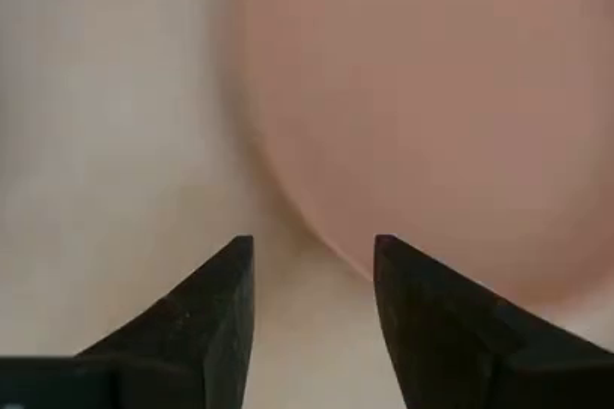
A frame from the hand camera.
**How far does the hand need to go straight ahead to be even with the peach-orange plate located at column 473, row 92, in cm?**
Roughly 8.0 cm.

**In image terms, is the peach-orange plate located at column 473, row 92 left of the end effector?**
No.

